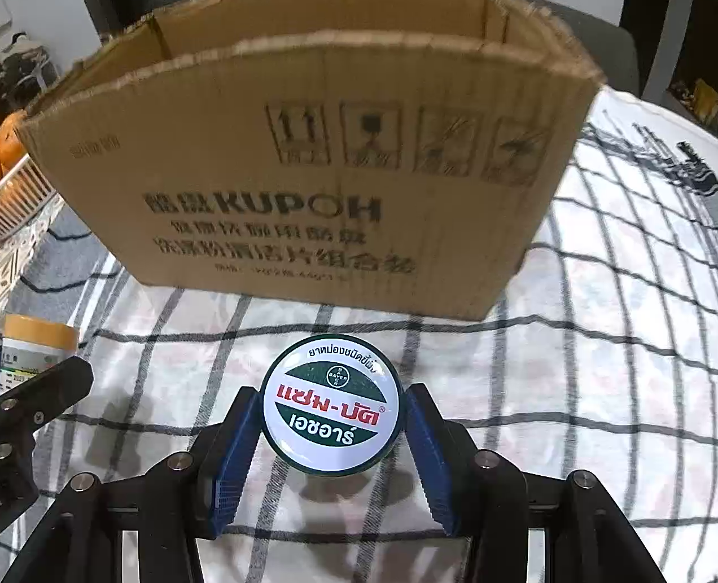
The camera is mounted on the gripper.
camera depth of the jar at pixel (35, 350) = 9.0 centimeters
estimated depth of the round green tin at pixel (332, 411) = 10.6 centimeters
which nearer point (431, 156) or point (604, 464) = Point (431, 156)
viewer distance to point (285, 394) = 10.8 centimeters
point (411, 276) distance from lens = 15.5 centimeters
nearer the camera, point (423, 219) or point (433, 266) = Point (423, 219)
camera depth of point (281, 453) = 10.0 centimeters
